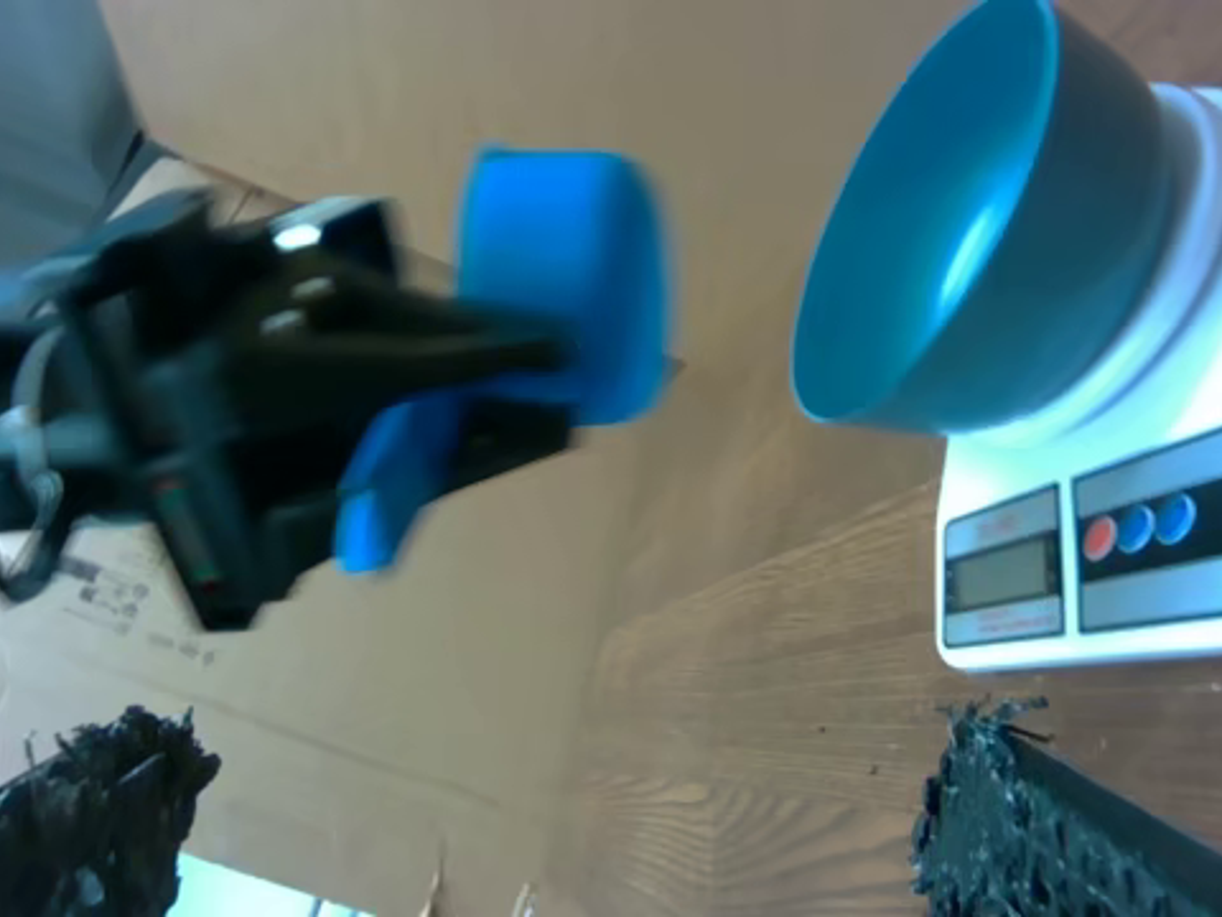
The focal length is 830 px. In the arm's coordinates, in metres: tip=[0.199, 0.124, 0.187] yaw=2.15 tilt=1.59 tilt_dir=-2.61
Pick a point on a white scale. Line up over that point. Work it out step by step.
White scale: pixel (1131, 518)
Going straight down, the gripper lands: right of the picture
Gap right in the picture ≈ 0.022 m (measured in the arm's xy plane; from this camera angle, the point appears left of the landing spot)
Gap up in the picture ≈ 0.155 m
Picture right, in the arm's axes = (cos(yaw), sin(yaw)) = (cos(2.15), sin(2.15)) = (-0.547, 0.837)
Picture up, in the arm's axes = (-sin(yaw), cos(yaw)) = (-0.837, -0.547)
Move = gap right × picture right + gap up × picture up = 0.022 × (-0.547, 0.837) + 0.155 × (-0.837, -0.547) = (-0.142, -0.066) m
Goal = tip + move = (0.199, 0.124) + (-0.142, -0.066) = (0.057, 0.058) m
Distance to move = √((-0.142)² + (-0.066)²) = 0.157 m
Lined up already (within 0.02 m)? 0.157 ≥ 0.02, so no
